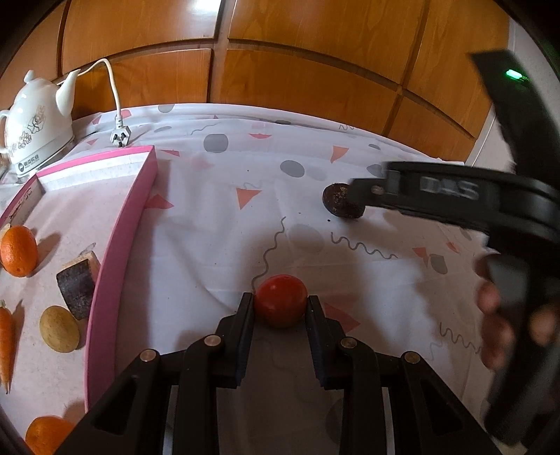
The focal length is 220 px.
camera to point (287, 183) distance pls
[mm] Answer: 224 millimetres
Say the depth of point (216, 173). [mm] Answer: 208 millimetres
What's nearer the camera in this picture, point (289, 103) or point (436, 252)? Answer: point (436, 252)
